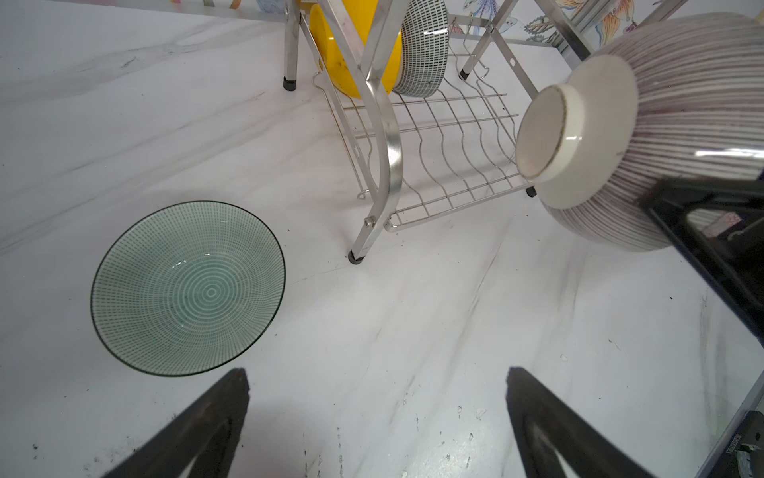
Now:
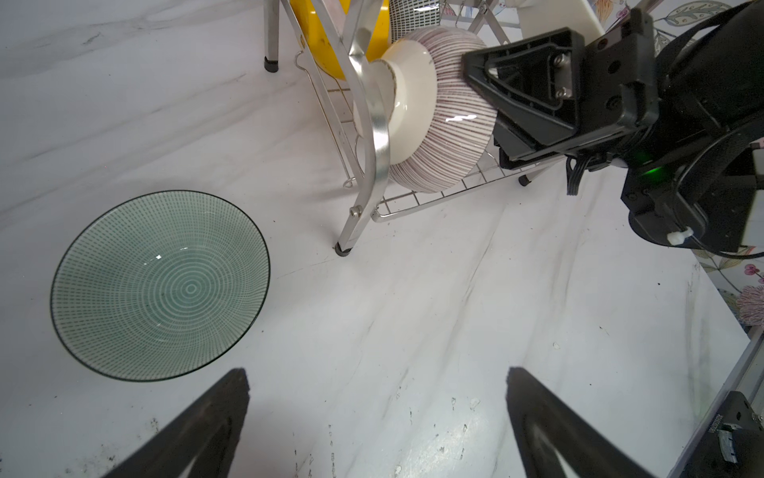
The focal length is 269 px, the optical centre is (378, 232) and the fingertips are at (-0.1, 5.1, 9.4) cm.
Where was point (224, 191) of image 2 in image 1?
[244, 201]
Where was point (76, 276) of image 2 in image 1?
[112, 278]
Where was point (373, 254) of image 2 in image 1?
[382, 262]
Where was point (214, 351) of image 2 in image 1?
[232, 351]
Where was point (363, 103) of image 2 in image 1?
[378, 123]
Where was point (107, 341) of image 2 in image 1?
[137, 338]
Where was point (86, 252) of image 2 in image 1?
[121, 256]
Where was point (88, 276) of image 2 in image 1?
[122, 278]
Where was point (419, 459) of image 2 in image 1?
[425, 465]
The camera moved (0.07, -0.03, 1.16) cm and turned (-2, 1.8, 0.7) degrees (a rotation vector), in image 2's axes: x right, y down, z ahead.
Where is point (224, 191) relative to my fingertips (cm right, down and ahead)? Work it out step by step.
Same point in image 1: (244, 201)
Lens distortion: small
Without the rotation = (244, 201) rotated by (2, -1.8, -0.7) degrees = (232, 193)
Disparity in x = 232 - 224 = 8 px, too small to triangulate
Depth: about 25.7 cm
Right of the camera: about -14.7 cm
Down from the camera: about -3.6 cm
From the fingertips = (right, down, depth) - fingertips = (-14.7, -3.6, 25.7) - (-0.1, 5.1, 9.4) = (-14.6, -8.7, 16.3) cm
Between the fingers? no
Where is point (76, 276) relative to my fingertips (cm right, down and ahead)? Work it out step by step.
Same point in image 1: (112, 278)
Lens distortion: small
Without the rotation = (112, 278) rotated by (2, -1.8, -0.7) degrees = (97, 273)
Disparity in x = 97 - 76 = 21 px
Pixels from centre = 97 - 378 = -281 px
Depth = (focal length * move right - pixels from centre * move ahead) / disparity = (269 * 0.07 - (-281) * 1.16) / 21 = (18.83 - (-325.96)) / 21 = 344.79 / 21 = 16.4 cm
Right of the camera = (x - centre x) * depth / focal length = (76 - 378) * 16.4 / 269 = -18.4 cm
Down from the camera = (y - centre y) * depth / focal length = (276 - 232) * 16.4 / 269 = 2.7 cm
From the fingertips = (right, down, depth) - fingertips = (-18.4, 2.7, 16.4) - (-0.1, 5.1, 9.4) = (-18.3, -2.4, 7.0) cm
Between the fingers? no
